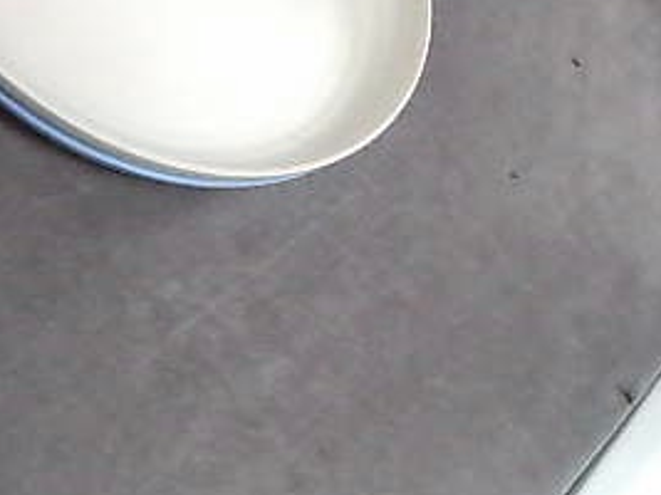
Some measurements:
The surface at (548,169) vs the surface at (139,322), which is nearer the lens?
surface at (139,322)

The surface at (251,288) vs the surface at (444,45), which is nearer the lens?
surface at (251,288)

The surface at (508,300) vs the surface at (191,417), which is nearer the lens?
surface at (191,417)

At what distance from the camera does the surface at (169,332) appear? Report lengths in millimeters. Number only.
380

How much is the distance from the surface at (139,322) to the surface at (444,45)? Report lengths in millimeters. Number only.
199

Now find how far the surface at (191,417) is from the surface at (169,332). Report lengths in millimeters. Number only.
30

